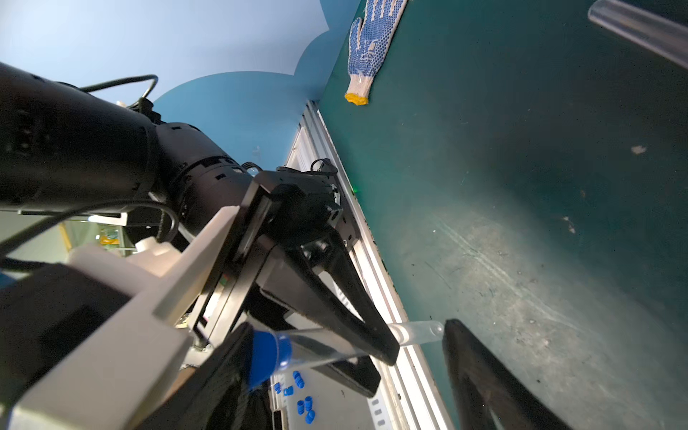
How far is it from the surface at column 520, row 338 over to the small blue stopper at column 270, row 353 in inches? A rough figure will do.
Answer:
8
Would you say the small blue stopper at column 270, row 353 sits under 2 inches away from the camera? True or false?
Answer:
false
Next: depth of the surface at column 90, row 41 minus depth of the surface at column 520, row 338. Measure in inches. A rough figure will do.
Answer:
8
Give the depth of the surface at column 545, row 81 relative to the camera. Measure in inches. A rough figure will do.
Answer:
8
